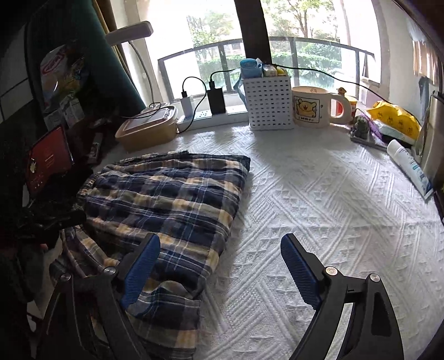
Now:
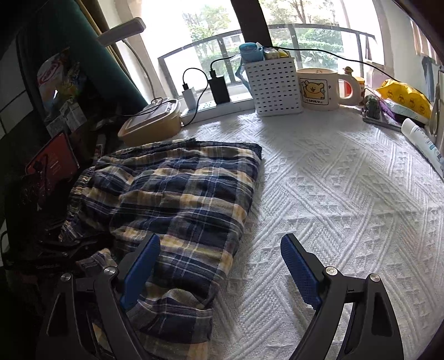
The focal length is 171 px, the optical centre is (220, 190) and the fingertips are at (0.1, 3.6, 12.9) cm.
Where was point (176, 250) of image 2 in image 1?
[169, 246]
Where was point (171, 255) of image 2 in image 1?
[164, 251]
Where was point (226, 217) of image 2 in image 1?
[213, 220]
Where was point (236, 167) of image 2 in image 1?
[224, 177]
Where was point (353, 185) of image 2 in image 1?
[333, 200]
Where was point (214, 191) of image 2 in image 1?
[203, 198]
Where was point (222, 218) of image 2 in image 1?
[209, 221]
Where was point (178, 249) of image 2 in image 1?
[170, 246]
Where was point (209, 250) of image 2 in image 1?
[197, 248]
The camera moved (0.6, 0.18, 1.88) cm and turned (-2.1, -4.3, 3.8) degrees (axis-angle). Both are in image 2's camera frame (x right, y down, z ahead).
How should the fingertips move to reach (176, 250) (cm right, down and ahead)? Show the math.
Match in image 1: (169, 246)
Lens distortion: too large to triangulate
Depth: about 11.6 cm
Right of the camera: about -3.1 cm
Down from the camera: about 4.4 cm
From the fingertips = (right, down, depth) - fingertips = (-3.1, 4.4, 11.6) - (0.1, 3.6, 12.9) = (-3.2, 0.8, -1.3) cm
Between the fingers? maybe
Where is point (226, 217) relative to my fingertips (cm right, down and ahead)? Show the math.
Match in image 1: (213, 220)
Lens distortion: small
With the camera's turn undone = (213, 220) rotated by (2.1, 4.3, -3.8) degrees = (228, 214)
Shift in y = 214 - 217 = -3 px, too small to triangulate
Depth: about 13.2 cm
Right of the camera = (x - centre x) * depth / focal length = (226 - 220) * 13.2 / 171 = 0.5 cm
Down from the camera = (y - centre y) * depth / focal length = (217 - 190) * 13.2 / 171 = 2.1 cm
From the fingertips = (right, down, depth) - fingertips = (0.5, 2.1, 13.2) - (0.1, 3.6, 12.9) = (0.4, -1.5, 0.3) cm
Between the fingers? maybe
